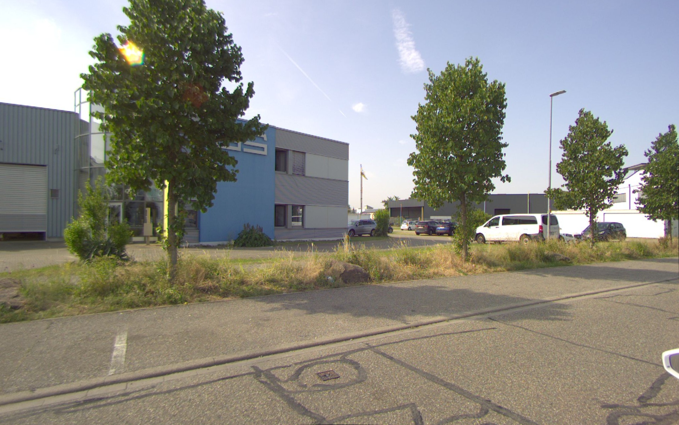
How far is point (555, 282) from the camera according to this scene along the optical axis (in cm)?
824

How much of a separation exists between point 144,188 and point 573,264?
41.0 ft

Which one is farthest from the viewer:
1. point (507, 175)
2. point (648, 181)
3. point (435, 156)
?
point (648, 181)

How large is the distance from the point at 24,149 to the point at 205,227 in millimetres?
12935

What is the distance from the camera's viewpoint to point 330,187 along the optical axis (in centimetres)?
2475

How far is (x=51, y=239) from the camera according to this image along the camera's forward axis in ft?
67.1

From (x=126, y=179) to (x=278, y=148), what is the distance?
16.3m

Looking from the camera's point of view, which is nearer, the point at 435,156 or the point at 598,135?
the point at 435,156

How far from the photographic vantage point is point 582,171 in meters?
13.9

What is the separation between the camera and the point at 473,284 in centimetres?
786

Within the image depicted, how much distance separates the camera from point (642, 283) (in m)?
8.71

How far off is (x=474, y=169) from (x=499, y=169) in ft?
4.05

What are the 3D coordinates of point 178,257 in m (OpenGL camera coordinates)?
(-3.28, -0.81, -6.98)

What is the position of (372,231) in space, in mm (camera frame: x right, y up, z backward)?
(2660, -1408, -30350)

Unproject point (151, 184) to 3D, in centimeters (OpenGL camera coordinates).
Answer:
(-411, 63, -753)

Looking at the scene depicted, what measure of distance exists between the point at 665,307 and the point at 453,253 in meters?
5.40

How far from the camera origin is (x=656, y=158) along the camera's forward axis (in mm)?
18172

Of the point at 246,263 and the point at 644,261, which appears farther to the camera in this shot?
the point at 644,261

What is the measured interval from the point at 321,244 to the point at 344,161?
858 cm

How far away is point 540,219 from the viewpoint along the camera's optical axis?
64.6ft

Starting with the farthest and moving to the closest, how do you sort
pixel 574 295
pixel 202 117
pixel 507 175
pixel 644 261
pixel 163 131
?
1. pixel 644 261
2. pixel 507 175
3. pixel 574 295
4. pixel 202 117
5. pixel 163 131

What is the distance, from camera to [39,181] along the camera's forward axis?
21.4 meters

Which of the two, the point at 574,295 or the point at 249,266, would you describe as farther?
the point at 249,266
